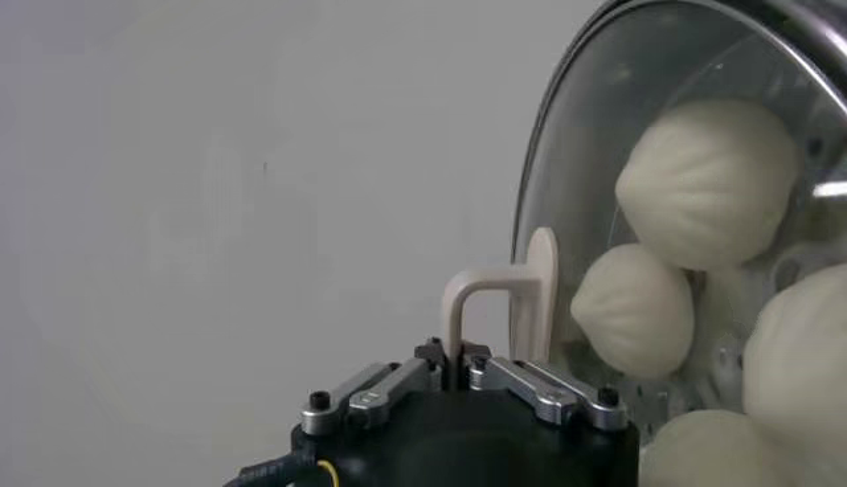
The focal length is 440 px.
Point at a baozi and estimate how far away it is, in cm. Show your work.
Pixel: (707, 177)
Edge pixels: (668, 261), (748, 102)
Span in the image = sqrt((748 - 668)^2 + (261 - 102)^2) = 178 px
Real span ≈ 7.1 cm
Distance from the camera = focal length * real span / span in the image = 440 * 7.1 / 178 = 17.6 cm
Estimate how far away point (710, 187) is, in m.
0.171
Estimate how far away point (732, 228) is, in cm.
17.3
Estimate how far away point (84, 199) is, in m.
0.469
